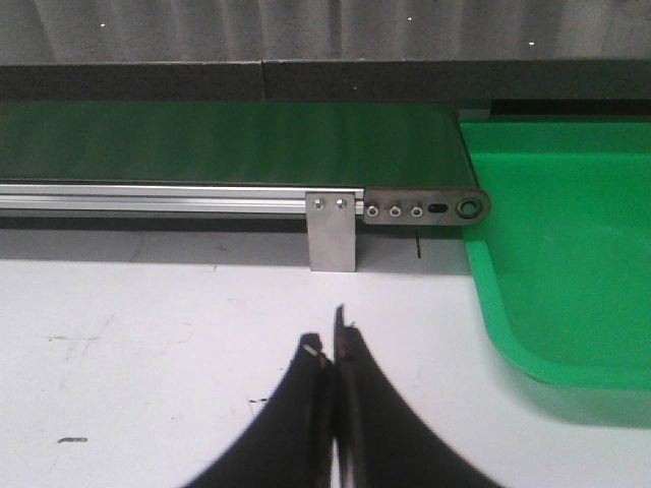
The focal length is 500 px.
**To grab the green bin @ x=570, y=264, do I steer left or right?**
Right.

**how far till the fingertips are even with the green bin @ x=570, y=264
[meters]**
~0.240 meters.

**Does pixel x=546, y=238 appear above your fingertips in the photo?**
Yes.

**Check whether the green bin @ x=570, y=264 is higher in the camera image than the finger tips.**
Yes.

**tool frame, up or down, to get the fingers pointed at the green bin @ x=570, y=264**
Down.

